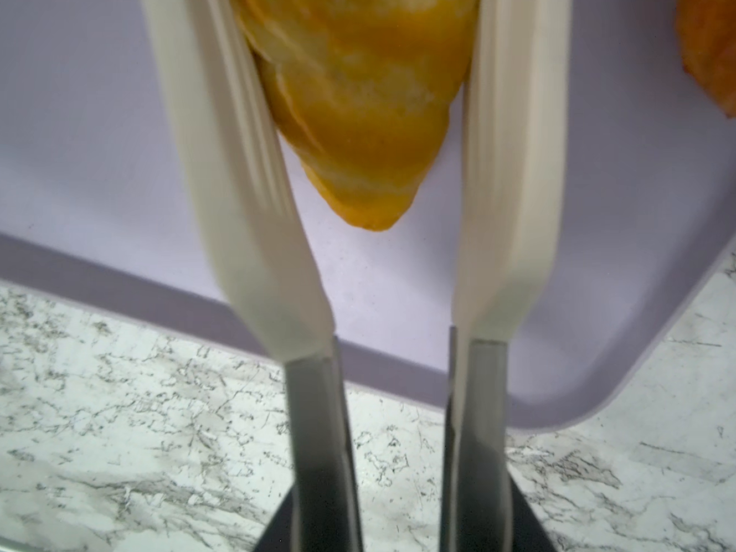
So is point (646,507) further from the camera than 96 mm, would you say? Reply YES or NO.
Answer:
YES
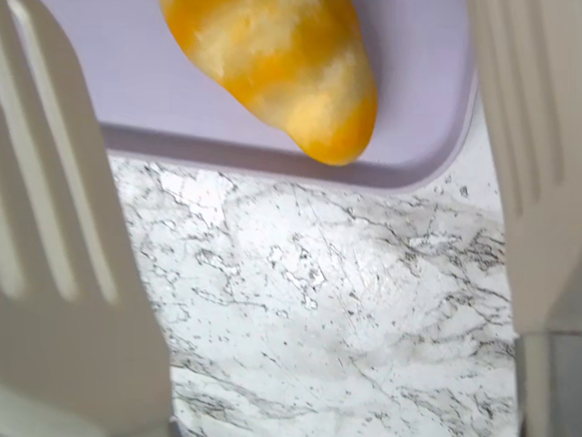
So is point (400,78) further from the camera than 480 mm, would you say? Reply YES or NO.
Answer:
NO
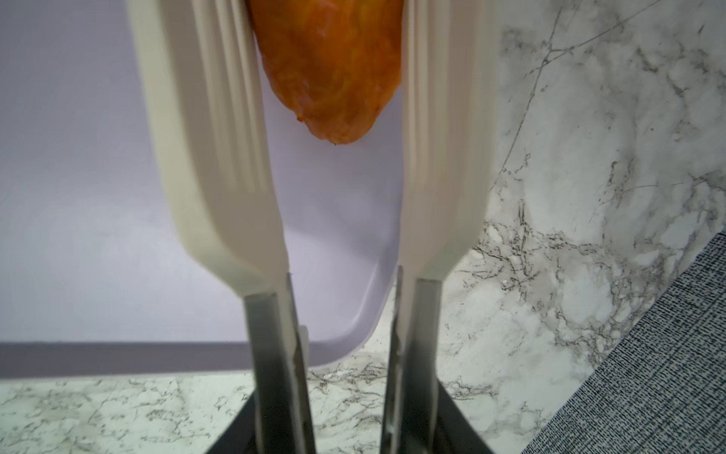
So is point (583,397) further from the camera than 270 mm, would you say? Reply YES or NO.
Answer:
YES
